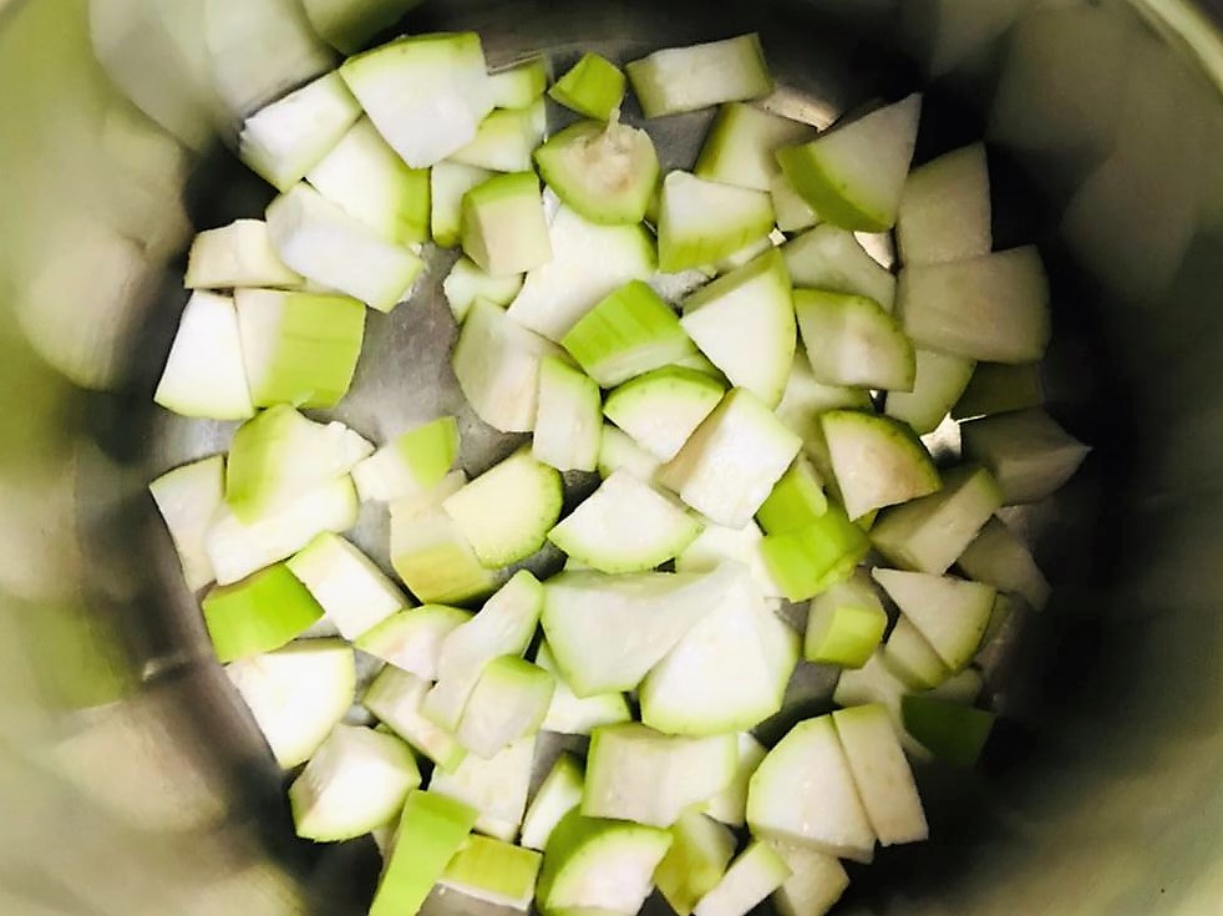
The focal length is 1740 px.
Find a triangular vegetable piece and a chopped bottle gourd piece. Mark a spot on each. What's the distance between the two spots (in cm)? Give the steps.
Triangular vegetable piece: pixel (623, 622), depth ≈ 35.2 cm
Chopped bottle gourd piece: pixel (747, 325), depth ≈ 35.2 cm
Difference in the image plane ≈ 6.5 cm
Depth difference = 35.2 − 35.2 = 0.0 cm
Total distance = √(difference in the image plane² + depth difference²) = √(6.5² + 0.0²) = 6.5 cm
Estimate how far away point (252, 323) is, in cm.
35.7
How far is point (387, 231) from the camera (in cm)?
36.3
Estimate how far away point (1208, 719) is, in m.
0.319
